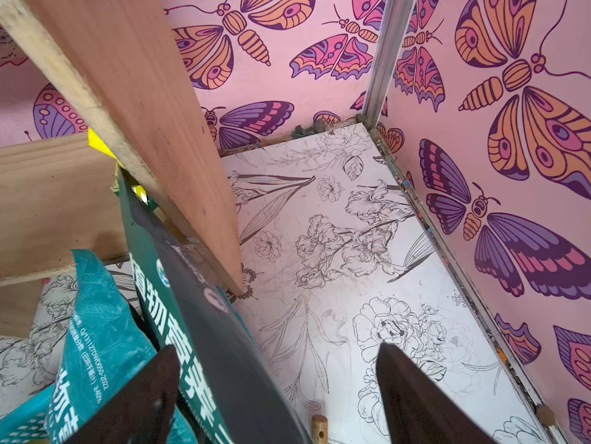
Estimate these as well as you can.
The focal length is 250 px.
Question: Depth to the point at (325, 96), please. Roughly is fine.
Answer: 59 cm

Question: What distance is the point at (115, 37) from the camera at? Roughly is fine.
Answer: 15 cm

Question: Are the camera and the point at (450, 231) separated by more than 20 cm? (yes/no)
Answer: yes

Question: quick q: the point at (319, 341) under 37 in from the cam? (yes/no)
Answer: yes

